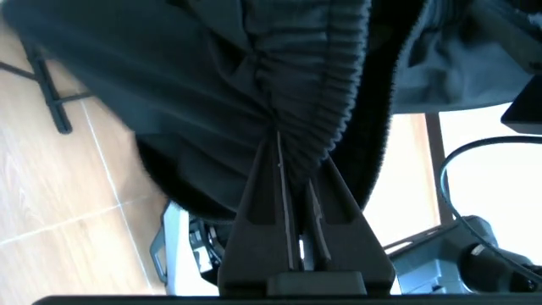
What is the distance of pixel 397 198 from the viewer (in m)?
1.574

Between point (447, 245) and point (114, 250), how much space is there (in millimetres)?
1180

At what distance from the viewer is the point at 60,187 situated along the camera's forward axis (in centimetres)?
107.2

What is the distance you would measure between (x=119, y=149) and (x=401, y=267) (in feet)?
3.578

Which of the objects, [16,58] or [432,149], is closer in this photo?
[16,58]

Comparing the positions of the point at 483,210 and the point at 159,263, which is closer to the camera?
the point at 159,263

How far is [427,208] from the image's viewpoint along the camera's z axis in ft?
5.391

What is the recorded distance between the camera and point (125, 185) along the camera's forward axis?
1142 mm

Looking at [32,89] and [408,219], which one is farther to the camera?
[408,219]

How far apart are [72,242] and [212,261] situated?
56.8cm

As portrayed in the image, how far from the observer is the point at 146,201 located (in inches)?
45.96

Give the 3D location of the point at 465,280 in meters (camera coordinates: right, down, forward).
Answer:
(0.333, 0.218, 0.466)

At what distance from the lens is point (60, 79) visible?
1.042 metres

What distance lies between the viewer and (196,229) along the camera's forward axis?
1.056 m

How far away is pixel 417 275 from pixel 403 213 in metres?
1.259

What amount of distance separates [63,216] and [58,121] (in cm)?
37.3

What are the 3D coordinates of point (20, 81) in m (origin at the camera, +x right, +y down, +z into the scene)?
(-0.918, -0.263, 1.008)

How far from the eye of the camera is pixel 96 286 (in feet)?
3.635

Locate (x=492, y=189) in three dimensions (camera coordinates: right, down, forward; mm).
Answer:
(1082, 177, 1330)

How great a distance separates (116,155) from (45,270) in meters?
0.512

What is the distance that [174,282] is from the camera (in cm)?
104.3
